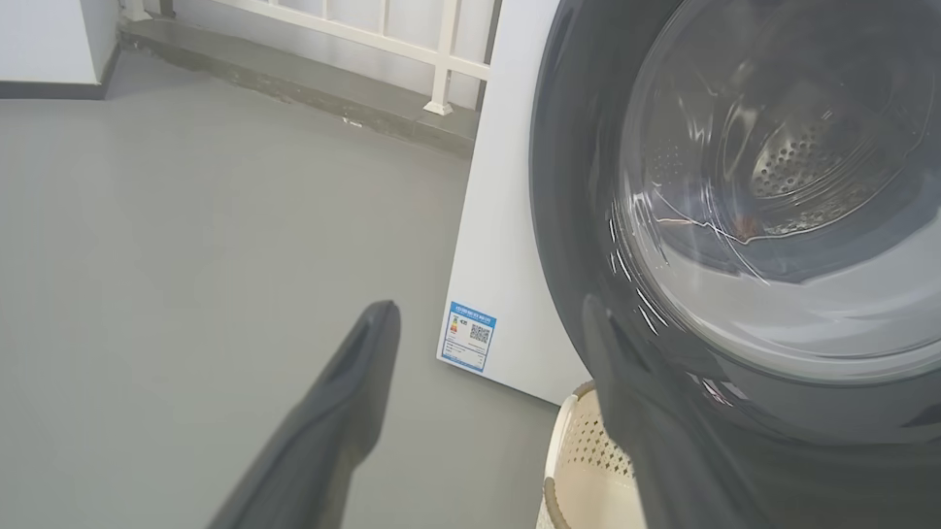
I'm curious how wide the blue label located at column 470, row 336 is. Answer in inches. It's about 2.6 inches across.
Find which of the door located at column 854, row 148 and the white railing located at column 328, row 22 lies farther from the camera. The white railing.
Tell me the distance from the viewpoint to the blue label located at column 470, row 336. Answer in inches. It's about 25.1 inches away.
